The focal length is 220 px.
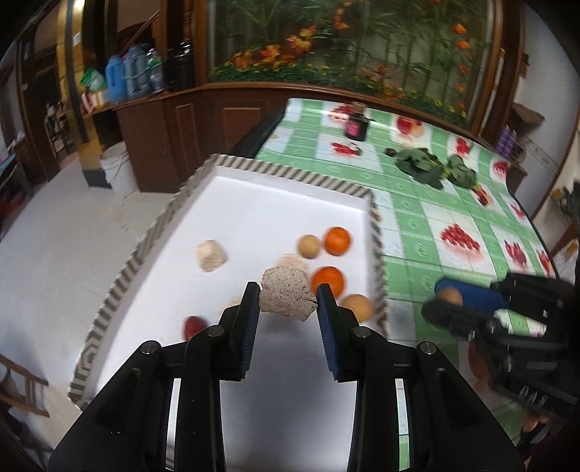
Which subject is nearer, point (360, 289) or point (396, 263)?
point (360, 289)

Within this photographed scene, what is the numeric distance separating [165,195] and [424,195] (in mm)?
1638

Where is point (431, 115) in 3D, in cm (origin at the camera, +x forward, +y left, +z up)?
(105.2, -92.0, 77.9)

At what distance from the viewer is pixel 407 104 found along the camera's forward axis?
1.047 meters

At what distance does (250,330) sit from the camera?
8.7 centimetres

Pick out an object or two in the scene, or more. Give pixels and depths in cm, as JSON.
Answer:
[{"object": "white tray", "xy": [253, 203], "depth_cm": 28.4}, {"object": "tan round fruit", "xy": [309, 246], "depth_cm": 22.6}, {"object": "red fruit", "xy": [193, 326], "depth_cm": 15.5}, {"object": "pale speckled chunk", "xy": [286, 296], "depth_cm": 11.5}]

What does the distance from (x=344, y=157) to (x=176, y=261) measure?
359mm

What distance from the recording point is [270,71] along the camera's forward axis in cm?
102.4

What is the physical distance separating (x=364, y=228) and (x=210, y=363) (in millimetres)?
253

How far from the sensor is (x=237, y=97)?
3.661 ft

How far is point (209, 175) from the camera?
0.289 m

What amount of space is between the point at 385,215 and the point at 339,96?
106.7cm

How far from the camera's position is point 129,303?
0.539 feet

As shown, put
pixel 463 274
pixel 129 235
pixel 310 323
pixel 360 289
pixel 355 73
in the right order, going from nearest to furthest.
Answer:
pixel 310 323 → pixel 360 289 → pixel 463 274 → pixel 355 73 → pixel 129 235

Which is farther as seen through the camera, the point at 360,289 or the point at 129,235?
the point at 129,235

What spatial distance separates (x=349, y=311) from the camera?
3.83 inches

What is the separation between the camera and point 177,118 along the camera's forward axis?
43.93 inches

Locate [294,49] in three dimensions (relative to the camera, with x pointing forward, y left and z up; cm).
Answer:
(91.0, -4.2, 103.2)
